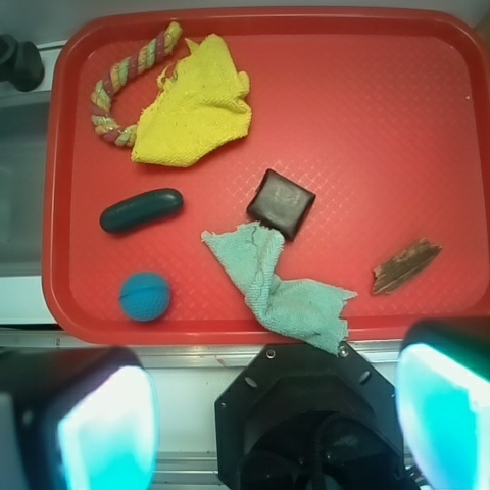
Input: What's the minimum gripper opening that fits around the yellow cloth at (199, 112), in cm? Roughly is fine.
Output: Something like 8 cm.
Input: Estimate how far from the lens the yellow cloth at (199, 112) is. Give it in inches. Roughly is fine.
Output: 11 in, roughly.
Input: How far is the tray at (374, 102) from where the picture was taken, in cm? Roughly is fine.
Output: The camera is 30 cm from the tray at (374, 102).
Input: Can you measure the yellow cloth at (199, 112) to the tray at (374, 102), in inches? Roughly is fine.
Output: Looks like 6 in.
